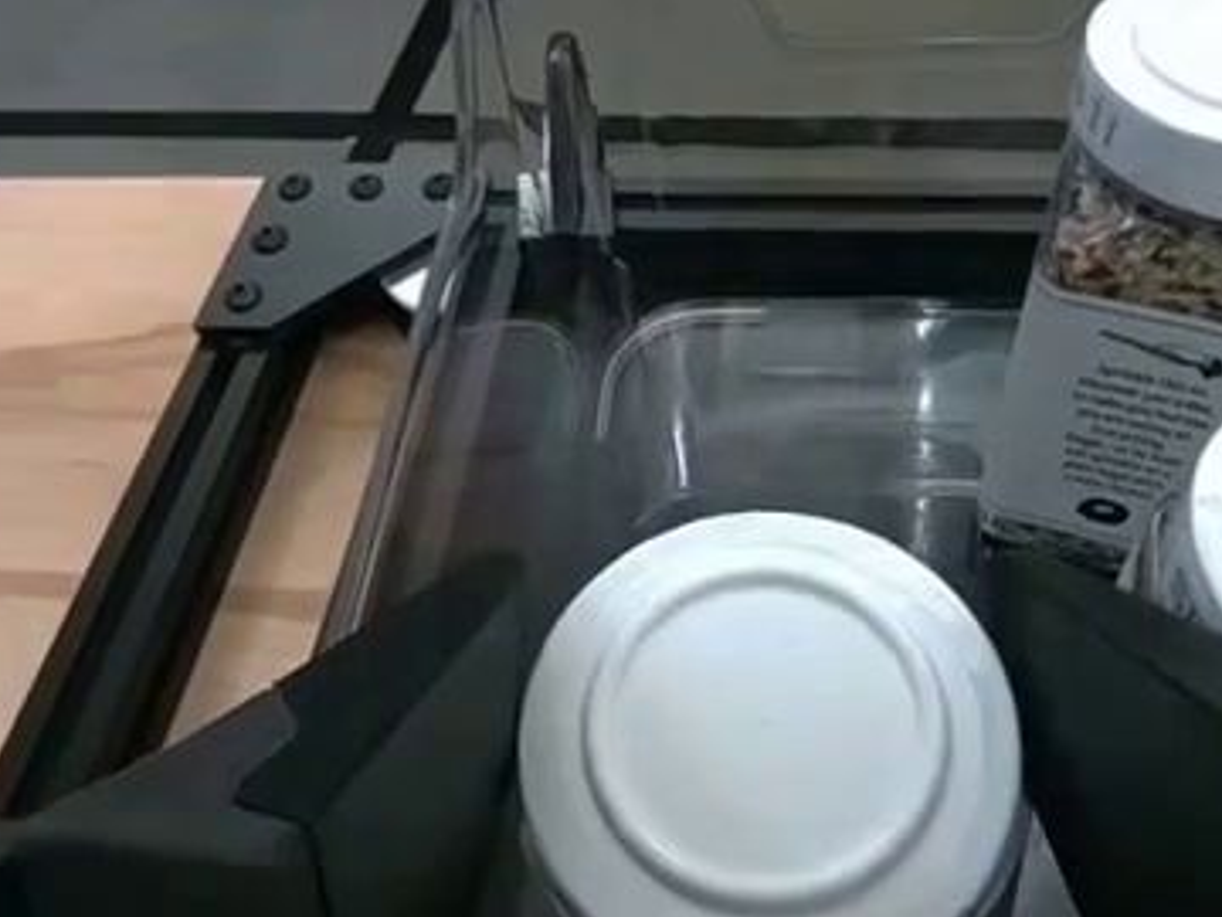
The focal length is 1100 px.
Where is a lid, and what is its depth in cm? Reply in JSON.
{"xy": [582, 796], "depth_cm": 8.4}
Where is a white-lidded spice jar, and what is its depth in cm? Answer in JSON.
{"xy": [775, 748], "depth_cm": 8.4}
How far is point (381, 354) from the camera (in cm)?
27.8
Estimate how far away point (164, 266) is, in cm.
31.2
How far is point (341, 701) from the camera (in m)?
0.072
